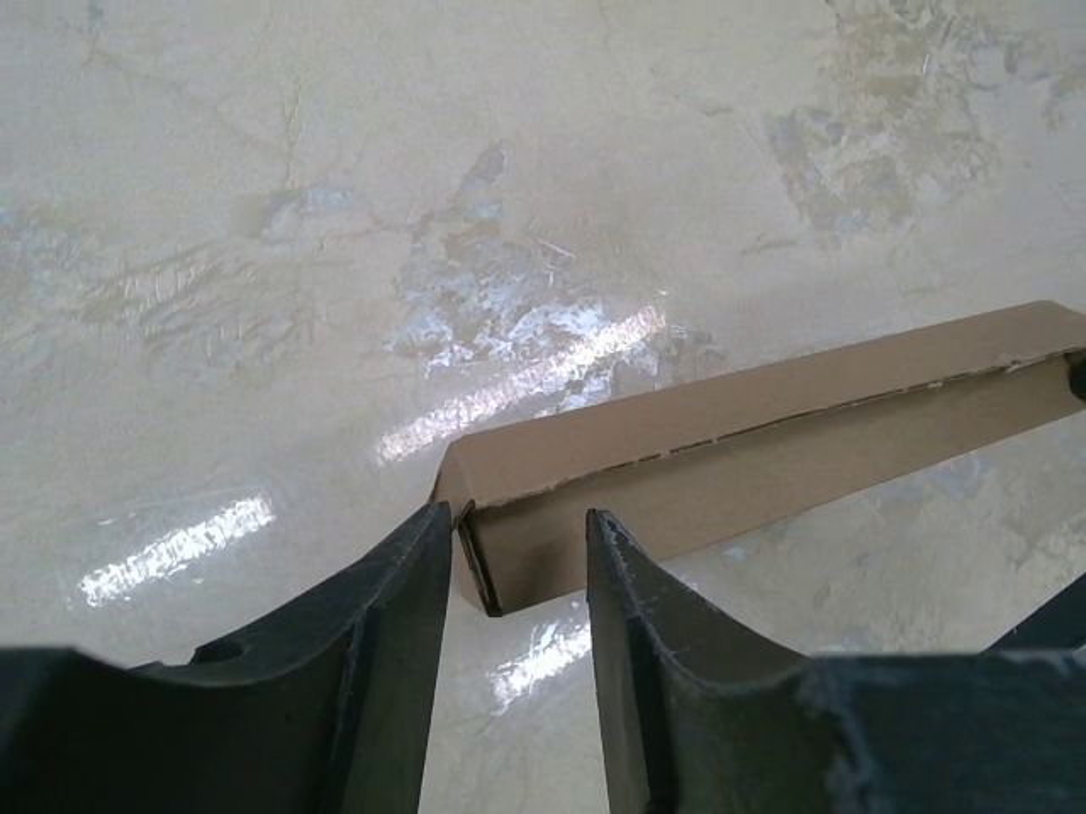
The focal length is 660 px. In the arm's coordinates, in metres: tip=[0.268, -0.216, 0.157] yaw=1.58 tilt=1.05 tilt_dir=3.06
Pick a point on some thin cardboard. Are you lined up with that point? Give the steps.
Thin cardboard: pixel (703, 462)
Where the gripper would land, going straight down: (474, 533)
Error right in the image: about 0.055 m
Error up in the image: about 0.018 m
Image right, in the arm's axes = (cos(yaw), sin(yaw)) = (cos(1.58), sin(1.58)) = (-0.009, 1.000)
Image up, in the arm's axes = (-sin(yaw), cos(yaw)) = (-1.000, -0.009)
Move = error right * image right + error up * image up = 0.055 * (-0.009, 1.000) + 0.018 * (-1.000, -0.009) = (-0.018, 0.055) m
Goal = tip + move = (0.268, -0.216) + (-0.018, 0.055) = (0.250, -0.161) m
Length of the move = sqrt((-0.018)^2 + 0.055^2) = 0.058 m
Lined up (within 0.02 m)? 0.058 >= 0.02, so no
